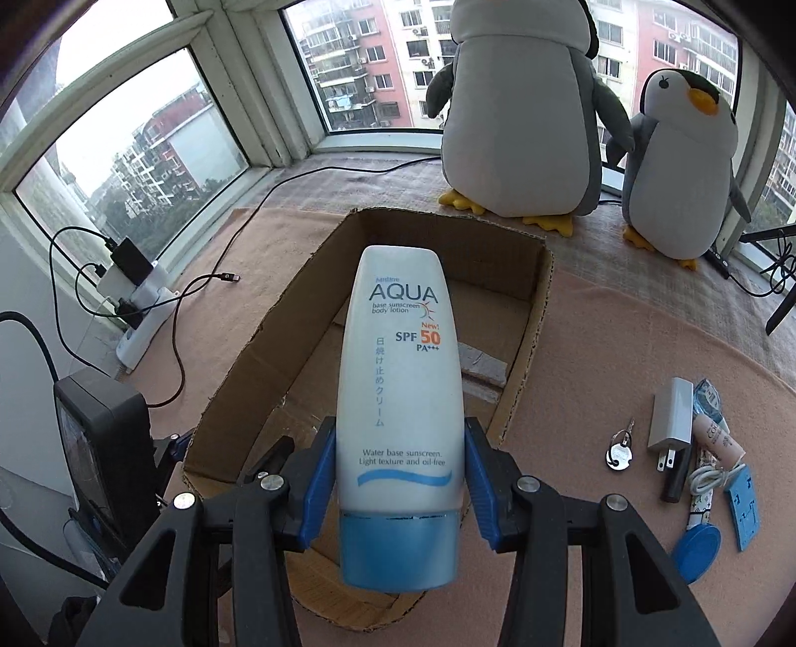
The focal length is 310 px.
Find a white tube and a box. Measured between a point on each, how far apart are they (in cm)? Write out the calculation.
White tube: pixel (399, 396), depth ≈ 10.4 cm
Box: pixel (280, 385), depth ≈ 23.2 cm
Gap across the image ≈ 9.6 cm
Depth gap = 23.2 - 10.4 = 12.8 cm
Distance = sqrt(gap across the image^2 + depth gap^2) = sqrt(9.6^2 + 12.8^2) = 16.0 cm
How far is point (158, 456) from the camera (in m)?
0.156
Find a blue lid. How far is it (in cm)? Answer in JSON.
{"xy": [388, 553], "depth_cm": 8.3}
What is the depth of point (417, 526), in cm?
8.7
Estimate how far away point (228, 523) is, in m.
0.061
